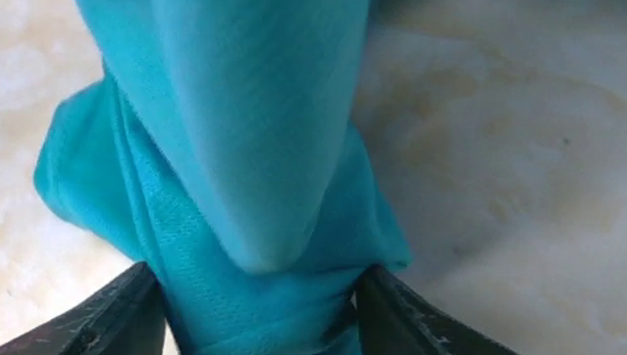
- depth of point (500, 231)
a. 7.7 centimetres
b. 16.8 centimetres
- b
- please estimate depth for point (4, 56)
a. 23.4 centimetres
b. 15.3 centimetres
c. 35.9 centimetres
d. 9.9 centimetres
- a
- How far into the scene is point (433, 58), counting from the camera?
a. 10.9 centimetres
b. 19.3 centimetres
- b
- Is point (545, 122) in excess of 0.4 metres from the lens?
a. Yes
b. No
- b
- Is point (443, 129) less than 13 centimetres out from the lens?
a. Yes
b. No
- b
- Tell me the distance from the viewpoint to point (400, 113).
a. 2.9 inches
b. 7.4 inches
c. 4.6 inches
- b
